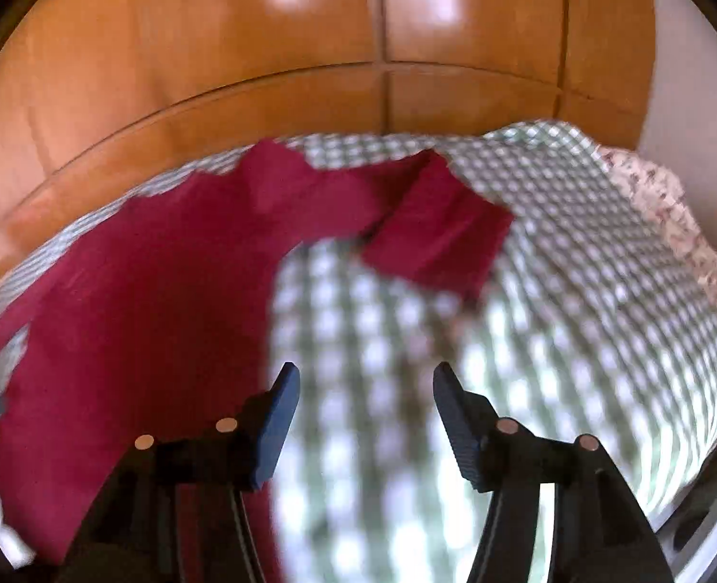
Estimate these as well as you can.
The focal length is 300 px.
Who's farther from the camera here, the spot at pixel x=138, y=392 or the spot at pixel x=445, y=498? The spot at pixel x=138, y=392 lies farther out.
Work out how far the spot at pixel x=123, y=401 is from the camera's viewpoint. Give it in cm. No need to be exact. It's roughly 16 cm from the lens.
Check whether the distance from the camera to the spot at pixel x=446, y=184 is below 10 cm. no
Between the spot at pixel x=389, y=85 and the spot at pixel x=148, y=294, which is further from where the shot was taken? The spot at pixel x=389, y=85 is farther.
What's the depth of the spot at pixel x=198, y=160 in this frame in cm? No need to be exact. The camera is 45 cm from the spot at pixel x=198, y=160.
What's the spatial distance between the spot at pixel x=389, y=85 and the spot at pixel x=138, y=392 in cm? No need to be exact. I get 53 cm.
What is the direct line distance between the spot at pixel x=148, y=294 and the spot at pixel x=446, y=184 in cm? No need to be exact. Around 31 cm, point to point.
